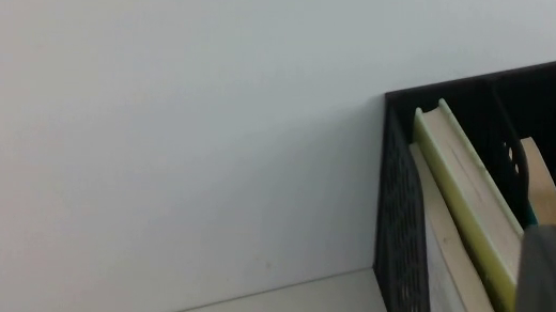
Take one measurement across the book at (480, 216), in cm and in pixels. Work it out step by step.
Actual size ≈ 3.7 cm
Endpoints: (458, 227), (507, 205)
Size in pixels = √((507 - 458)² + (227 - 205)²) = 54 px
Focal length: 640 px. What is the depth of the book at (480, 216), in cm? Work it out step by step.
Distance = focal length · actual size / size in pixels = 640 · 3.7 / 54 = 43.9 cm
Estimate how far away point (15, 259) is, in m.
0.54
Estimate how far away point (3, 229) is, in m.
0.51
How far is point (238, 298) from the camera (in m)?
0.70
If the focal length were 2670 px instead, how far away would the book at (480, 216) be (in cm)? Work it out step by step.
Distance = focal length · actual size / size in pixels = 2670 · 3.7 / 54 = 182.9 cm
